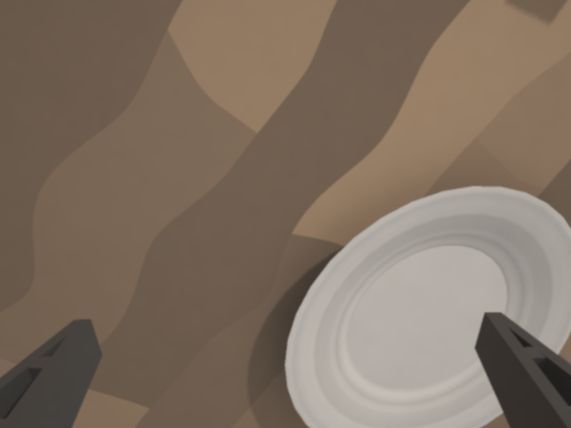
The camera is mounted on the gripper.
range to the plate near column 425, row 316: 229 millimetres
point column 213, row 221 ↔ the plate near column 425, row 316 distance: 130 millimetres
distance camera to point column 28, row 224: 167 millimetres
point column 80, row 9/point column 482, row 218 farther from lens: point column 482, row 218
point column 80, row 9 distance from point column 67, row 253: 95 millimetres
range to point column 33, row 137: 155 millimetres
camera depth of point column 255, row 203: 185 millimetres
